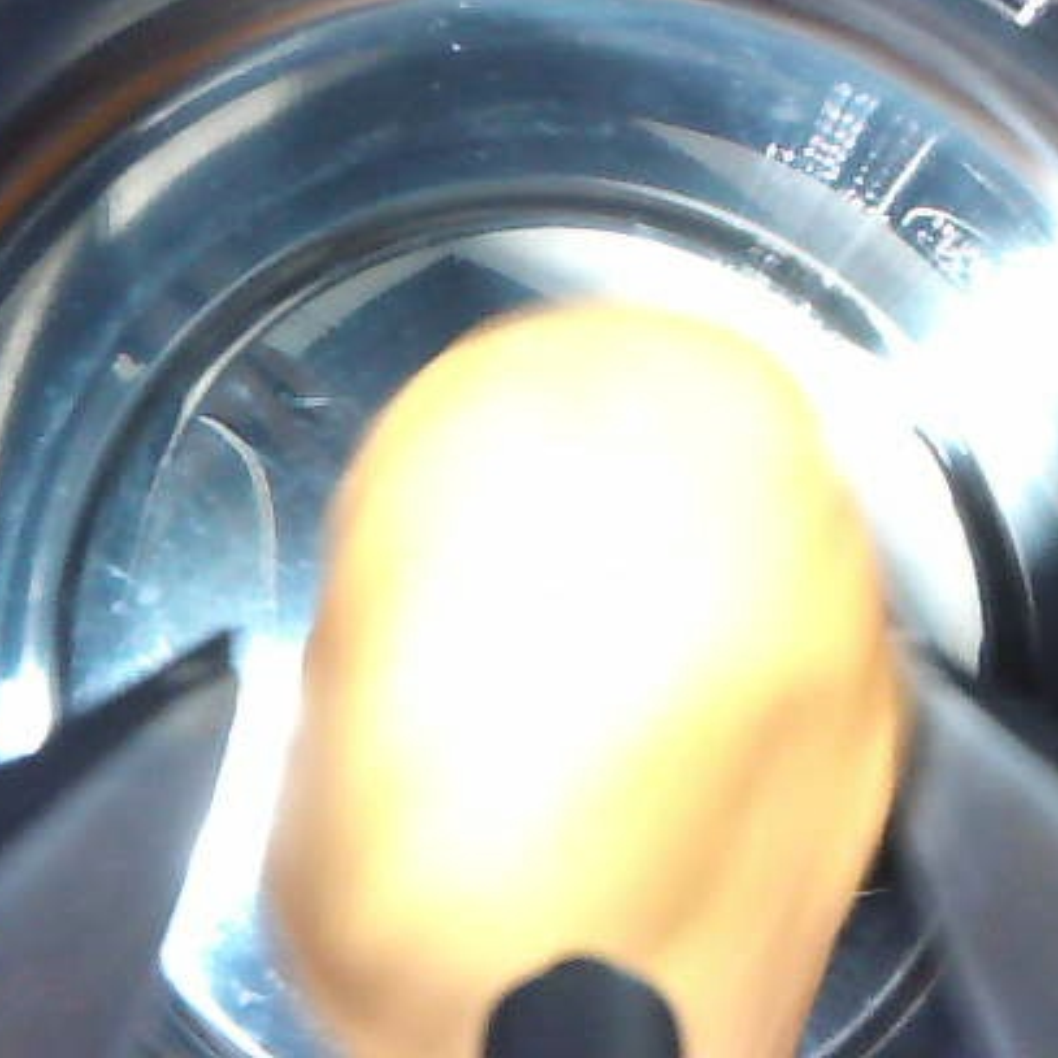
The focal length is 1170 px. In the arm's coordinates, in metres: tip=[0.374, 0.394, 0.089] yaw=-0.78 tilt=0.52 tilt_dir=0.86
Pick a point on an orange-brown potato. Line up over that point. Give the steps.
Orange-brown potato: at (596, 643)
Where the gripper would land: (562, 656)
Offset right in the picture ≈ 0.004 m
Offset up in the picture ≈ 0.003 m
Picture right, in the arm's axes = (cos(yaw), sin(yaw)) = (cos(-0.78), sin(-0.78)) = (0.711, -0.703)
Picture up, in the arm's axes = (-sin(yaw), cos(yaw)) = (0.703, 0.711)
Move = offset right * picture right + offset up * picture up = 0.004 * (0.711, -0.703) + 0.003 * (0.703, 0.711) = (0.005, -0.001) m
Goal = tip + move = (0.374, 0.394) + (0.005, -0.001) = (0.379, 0.393) m
Distance to move = sqrt(0.005^2 + (-0.001)^2) = 0.005 m
Lined up to begin with (within 0.02 m)? 0.005 < 0.02, so yes
